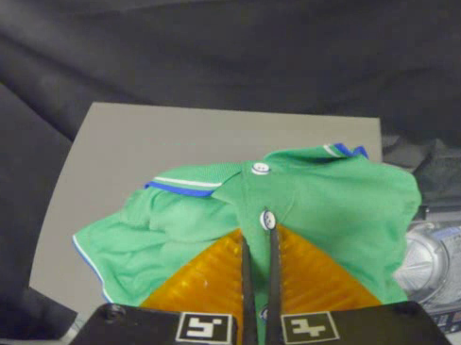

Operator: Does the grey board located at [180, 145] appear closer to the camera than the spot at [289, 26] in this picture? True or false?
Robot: true
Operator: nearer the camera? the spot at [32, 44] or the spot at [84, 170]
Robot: spot at [84, 170]
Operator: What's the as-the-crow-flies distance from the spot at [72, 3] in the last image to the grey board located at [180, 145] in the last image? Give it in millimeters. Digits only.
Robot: 520
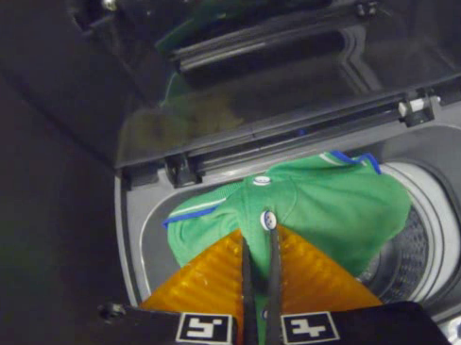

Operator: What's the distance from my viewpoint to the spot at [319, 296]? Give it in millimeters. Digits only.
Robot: 86
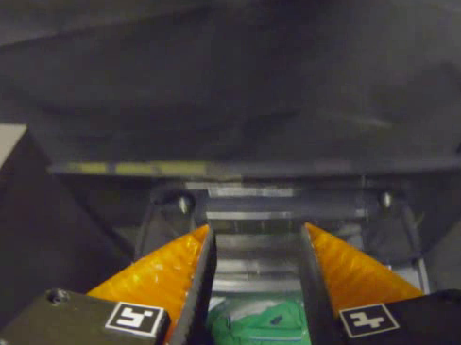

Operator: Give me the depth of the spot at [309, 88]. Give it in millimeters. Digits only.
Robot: 621
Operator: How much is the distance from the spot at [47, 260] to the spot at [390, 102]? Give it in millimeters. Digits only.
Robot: 712
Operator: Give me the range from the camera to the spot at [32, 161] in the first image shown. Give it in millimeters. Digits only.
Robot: 913
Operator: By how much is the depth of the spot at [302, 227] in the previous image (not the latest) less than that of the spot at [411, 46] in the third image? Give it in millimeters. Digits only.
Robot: 339
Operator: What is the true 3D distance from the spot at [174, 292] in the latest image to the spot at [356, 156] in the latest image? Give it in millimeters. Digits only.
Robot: 777
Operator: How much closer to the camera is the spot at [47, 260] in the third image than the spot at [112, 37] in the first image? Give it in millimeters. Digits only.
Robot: 355
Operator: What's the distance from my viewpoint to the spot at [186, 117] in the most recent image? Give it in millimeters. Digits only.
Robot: 694
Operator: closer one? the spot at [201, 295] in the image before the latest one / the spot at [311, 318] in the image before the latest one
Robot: spot at [311, 318] in the image before the latest one
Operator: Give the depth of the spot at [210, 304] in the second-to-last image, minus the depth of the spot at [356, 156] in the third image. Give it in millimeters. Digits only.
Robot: -695
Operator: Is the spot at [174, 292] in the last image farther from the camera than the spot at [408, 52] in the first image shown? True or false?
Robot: false
